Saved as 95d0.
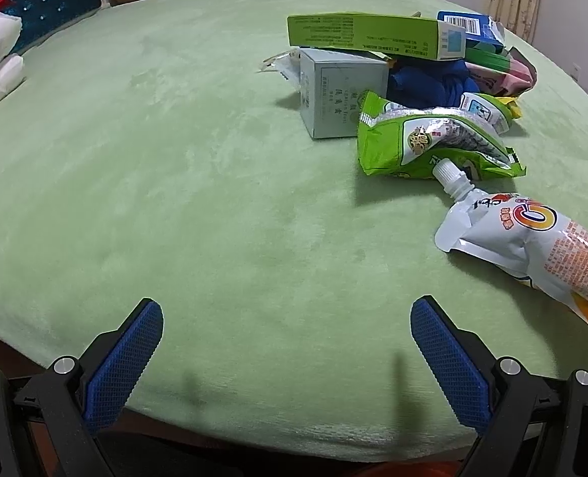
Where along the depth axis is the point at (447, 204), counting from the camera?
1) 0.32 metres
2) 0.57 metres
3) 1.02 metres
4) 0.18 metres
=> 4
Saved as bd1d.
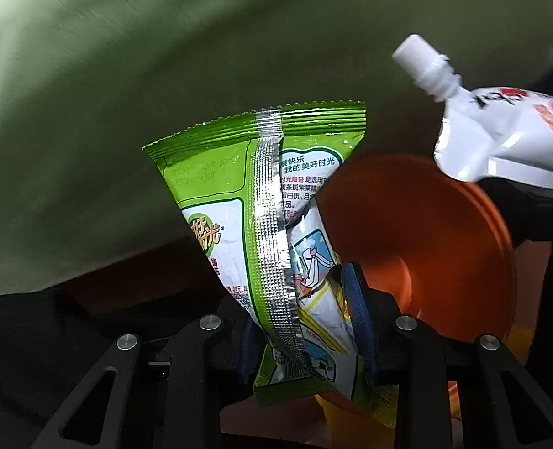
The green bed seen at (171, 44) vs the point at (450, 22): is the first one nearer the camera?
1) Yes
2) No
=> 1
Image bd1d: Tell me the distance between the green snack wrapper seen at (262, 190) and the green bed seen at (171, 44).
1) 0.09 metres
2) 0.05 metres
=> 1
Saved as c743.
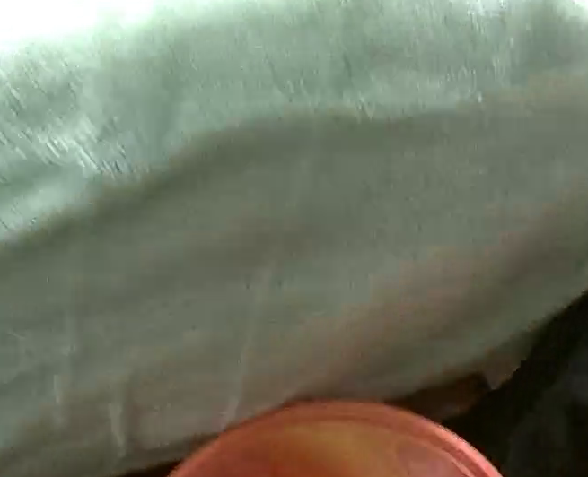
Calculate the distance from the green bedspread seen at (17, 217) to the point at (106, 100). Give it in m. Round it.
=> 0.03 metres.
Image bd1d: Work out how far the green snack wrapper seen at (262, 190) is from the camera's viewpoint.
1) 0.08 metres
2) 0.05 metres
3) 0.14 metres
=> 1
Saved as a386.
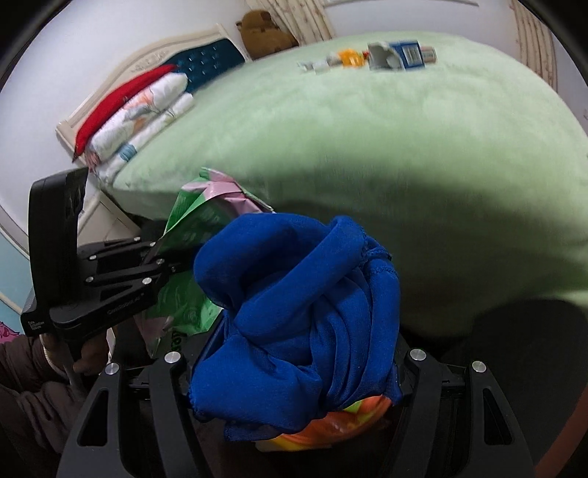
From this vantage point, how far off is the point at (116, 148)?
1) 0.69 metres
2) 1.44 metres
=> 1
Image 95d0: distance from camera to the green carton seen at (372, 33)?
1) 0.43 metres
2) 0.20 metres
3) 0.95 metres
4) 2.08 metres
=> 2
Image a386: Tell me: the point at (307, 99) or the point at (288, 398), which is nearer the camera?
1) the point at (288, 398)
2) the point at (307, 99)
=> 1
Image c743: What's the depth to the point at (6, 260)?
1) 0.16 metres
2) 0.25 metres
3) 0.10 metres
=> 3
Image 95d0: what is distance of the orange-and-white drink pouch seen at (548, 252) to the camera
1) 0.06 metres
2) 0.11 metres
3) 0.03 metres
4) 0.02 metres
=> 2
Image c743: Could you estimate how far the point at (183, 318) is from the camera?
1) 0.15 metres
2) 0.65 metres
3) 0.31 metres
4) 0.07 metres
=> 1
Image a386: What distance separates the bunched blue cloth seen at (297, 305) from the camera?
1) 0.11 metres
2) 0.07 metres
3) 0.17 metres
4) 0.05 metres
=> 2
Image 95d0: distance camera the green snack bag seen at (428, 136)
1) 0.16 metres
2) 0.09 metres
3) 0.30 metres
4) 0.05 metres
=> 1
